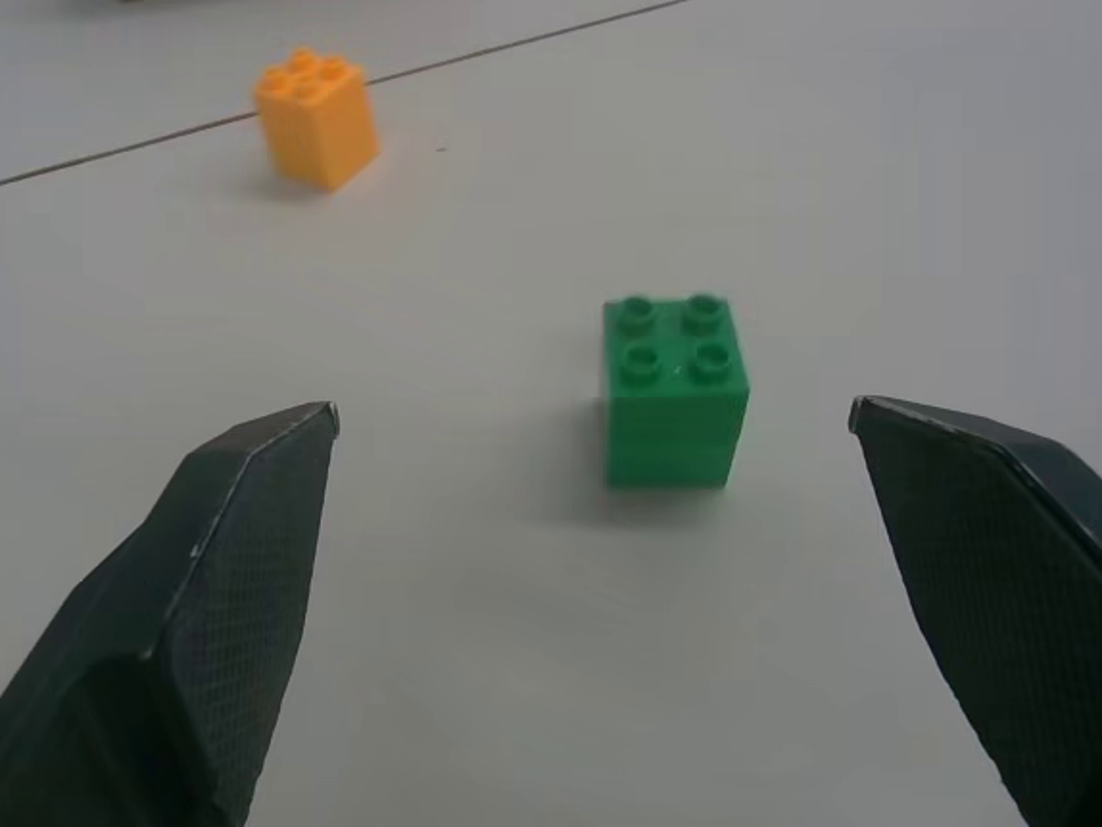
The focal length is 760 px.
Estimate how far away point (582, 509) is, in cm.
16.8
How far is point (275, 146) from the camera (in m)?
0.277
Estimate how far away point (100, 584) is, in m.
0.060
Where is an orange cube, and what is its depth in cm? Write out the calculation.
Position in the image: (313, 108)
Edges: (299, 51), (334, 189)
Apparent span = sqrt((334 - 299)^2 + (189 - 51)^2) = 142 px
True span ≈ 5.2 cm
Distance = focal length * true span / apparent span = 760 * 5.2 / 142 = 27.8 cm
